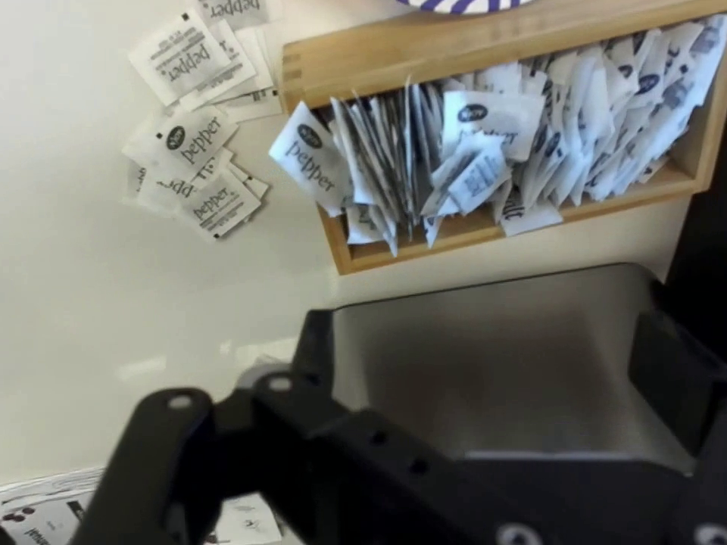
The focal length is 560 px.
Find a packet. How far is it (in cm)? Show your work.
Location: (179, 55)
Opposite edges: (145, 80), (211, 35)
Apparent size = √((211 − 145)² + (80 − 35)²) = 80 px
Actual size ≈ 3.7 cm
Depth = focal length × actual size / apparent size = 560 × 3.7 / 80 = 25.9 cm
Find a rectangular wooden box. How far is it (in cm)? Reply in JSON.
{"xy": [418, 48], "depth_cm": 21.1}
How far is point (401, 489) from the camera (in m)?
0.079
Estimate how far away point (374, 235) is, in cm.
24.0
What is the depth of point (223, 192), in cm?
28.4
